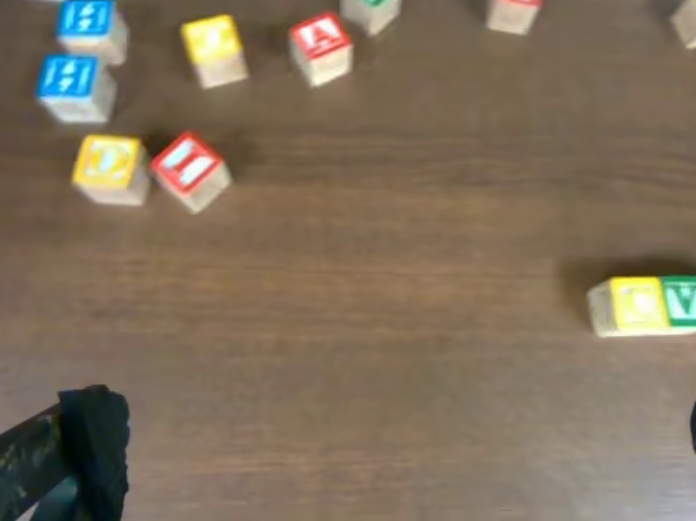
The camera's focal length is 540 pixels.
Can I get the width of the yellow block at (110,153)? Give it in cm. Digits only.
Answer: 3.4
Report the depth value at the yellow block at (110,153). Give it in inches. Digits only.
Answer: 12.1
